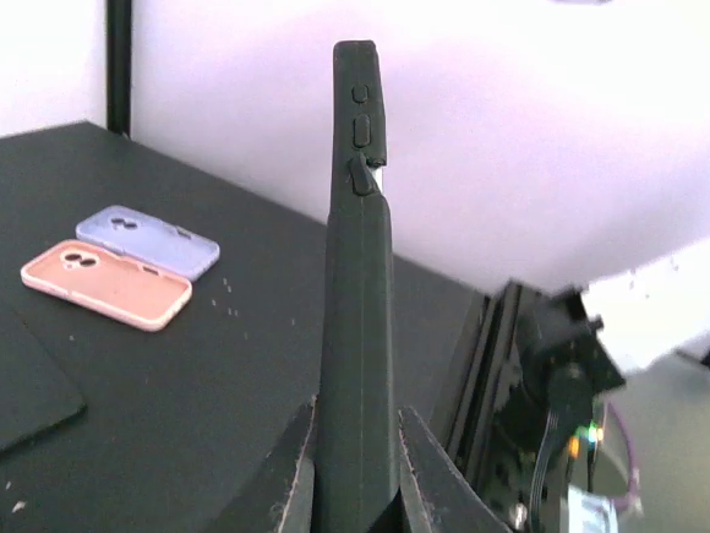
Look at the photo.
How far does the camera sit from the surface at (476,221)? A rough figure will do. Maybe 0.71 metres.
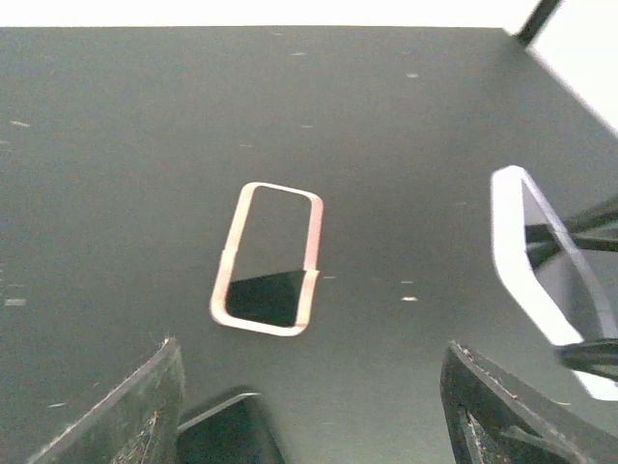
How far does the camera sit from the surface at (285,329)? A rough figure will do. Maybe 0.32 metres.
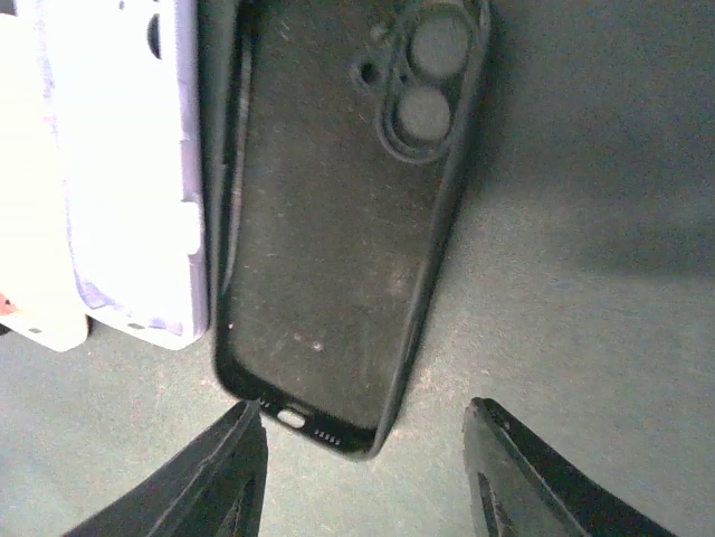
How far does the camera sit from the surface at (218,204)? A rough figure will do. Maybe 0.16 metres.
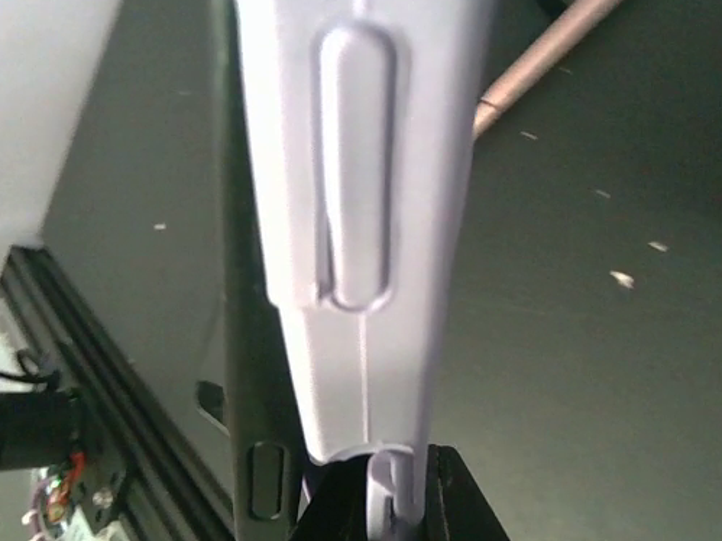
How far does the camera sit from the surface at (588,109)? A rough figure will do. Maybe 0.24 metres.
